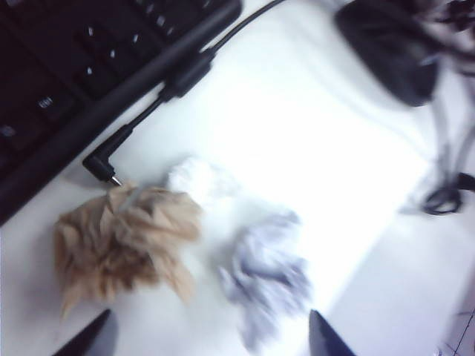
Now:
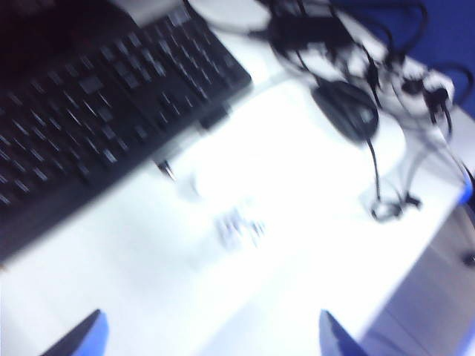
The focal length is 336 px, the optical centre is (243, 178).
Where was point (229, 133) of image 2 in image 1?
[216, 98]
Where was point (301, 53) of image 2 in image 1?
out of view
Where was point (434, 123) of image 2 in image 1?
out of view
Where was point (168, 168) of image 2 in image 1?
[114, 171]
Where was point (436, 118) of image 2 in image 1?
out of view
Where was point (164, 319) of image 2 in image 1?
out of view
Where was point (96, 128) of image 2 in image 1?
out of view
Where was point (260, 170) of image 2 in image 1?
[272, 159]
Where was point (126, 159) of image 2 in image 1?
[25, 166]
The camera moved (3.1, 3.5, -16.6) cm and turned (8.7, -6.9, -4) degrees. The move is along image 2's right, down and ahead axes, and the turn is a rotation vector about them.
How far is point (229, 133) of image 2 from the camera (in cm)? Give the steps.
Match in image 1: (216, 98)
Lens distortion: small
Without the rotation = (216, 98) rotated by (-8.7, 6.9, 4) degrees = (260, 150)
Disparity in x = 260 - 229 = 31 px
Pixels from centre = 260 - 243 = 17 px
Depth = (focal length * move right - pixels from centre * move ahead) / disparity = (336 * 3.1 - 17 * (-16.6)) / 31 = (1041.6 - (-282.2)) / 31 = 1323.8 / 31 = 42.7 cm
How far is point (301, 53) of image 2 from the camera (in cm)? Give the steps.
Match in image 1: out of view, so can't triangulate
Depth by eye ~ 49.6 cm
